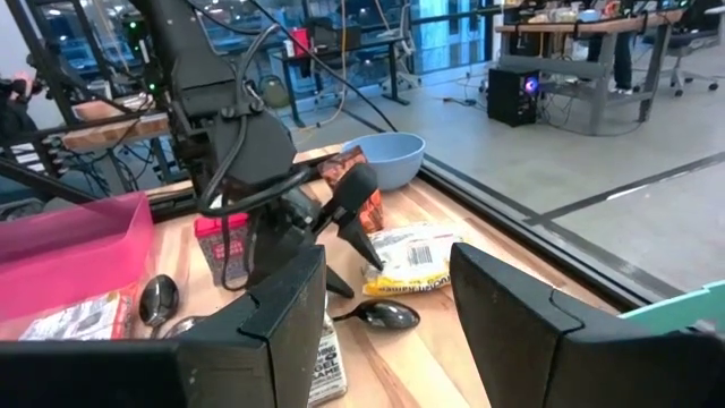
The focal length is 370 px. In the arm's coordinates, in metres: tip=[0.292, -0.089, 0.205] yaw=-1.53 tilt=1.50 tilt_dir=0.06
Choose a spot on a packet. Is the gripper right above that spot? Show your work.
Packet: pixel (415, 261)
Where the gripper would land: below the image
Gap right in the image ≈ 0.021 m
Gap up in the image ≈ 0.263 m
Image right, in the arm's axes = (cos(yaw), sin(yaw)) = (cos(-1.53), sin(-1.53)) = (0.041, -0.999)
Image up, in the arm's axes = (-sin(yaw), cos(yaw)) = (0.999, 0.041)
Move = gap right × image right + gap up × image up = 0.021 × (0.041, -0.999) + 0.263 × (0.999, 0.041) = (0.264, -0.010) m
Goal = tip + move = (0.292, -0.089) + (0.264, -0.010) = (0.556, -0.099) m
Length of the move = √(0.264² + (-0.010)²) = 0.264 m
Lined up (within 0.02 m)? 0.264 ≥ 0.02, so no
